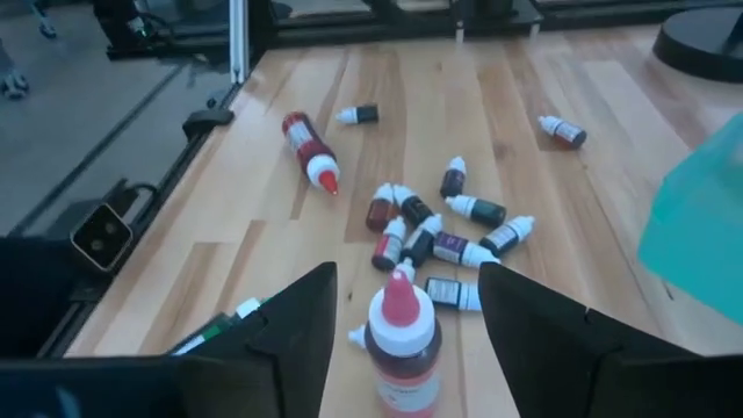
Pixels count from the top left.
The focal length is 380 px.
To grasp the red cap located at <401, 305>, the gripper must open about 1.3 centimetres.
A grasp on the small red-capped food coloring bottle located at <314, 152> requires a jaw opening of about 2.9 centimetres.
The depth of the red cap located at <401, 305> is 14.5 centimetres.
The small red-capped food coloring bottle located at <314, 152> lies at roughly 34.6 centimetres from the camera.
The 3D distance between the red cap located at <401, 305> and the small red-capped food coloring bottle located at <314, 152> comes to 22.9 centimetres.
